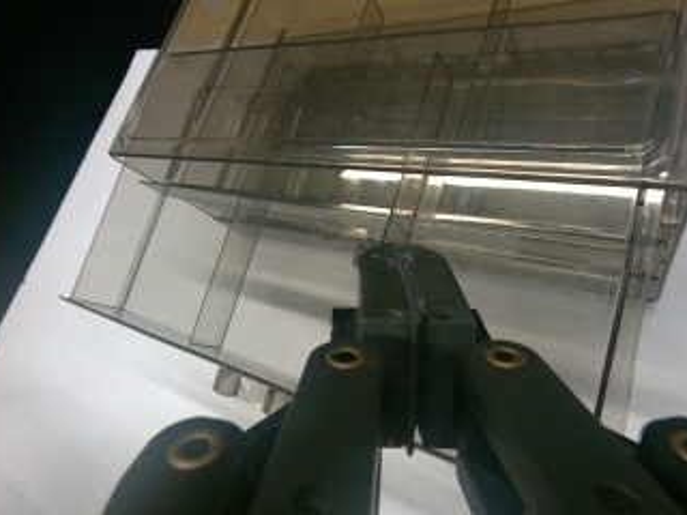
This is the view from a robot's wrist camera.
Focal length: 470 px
Quick check: how far is the point at <604, 385> from the open drawer at <258, 290>? No need to be exact. Answer: The distance is about 22 centimetres.
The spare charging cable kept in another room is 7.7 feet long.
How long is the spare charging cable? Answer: The spare charging cable is 7.7 feet long.
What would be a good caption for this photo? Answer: A black robotic gripper reaches over a clear plastic drawer unit resting on a white surface.
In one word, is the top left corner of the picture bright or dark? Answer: Dark
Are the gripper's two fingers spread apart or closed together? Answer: The gripper's two fingers are closed together.
